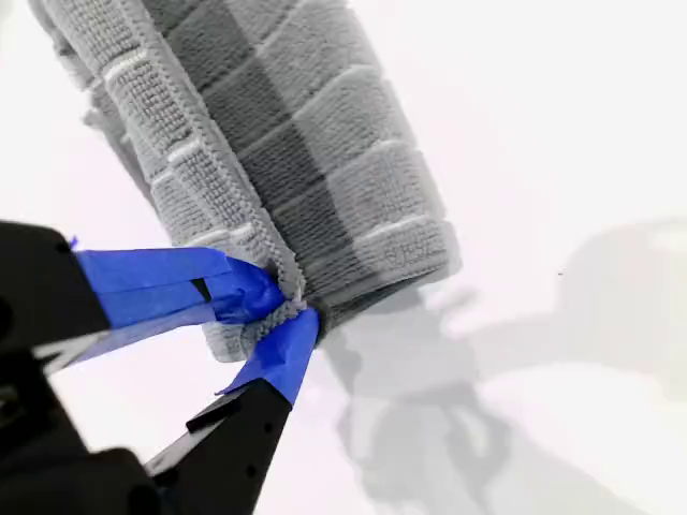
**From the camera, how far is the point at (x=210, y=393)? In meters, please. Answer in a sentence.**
The camera is separated from the point at (x=210, y=393) by 0.216 meters.

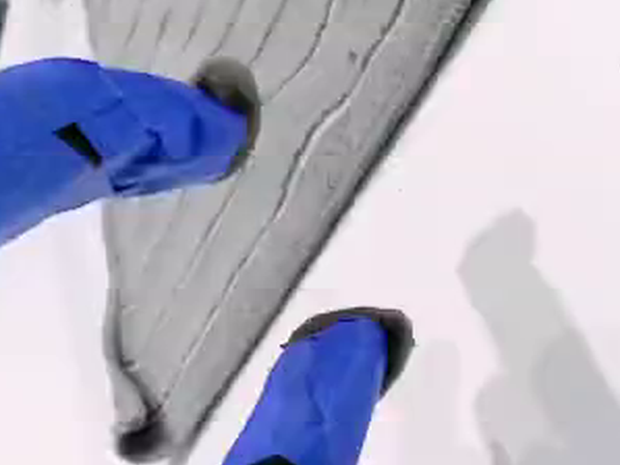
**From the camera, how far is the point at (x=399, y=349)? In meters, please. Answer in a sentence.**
The camera is separated from the point at (x=399, y=349) by 0.166 meters.

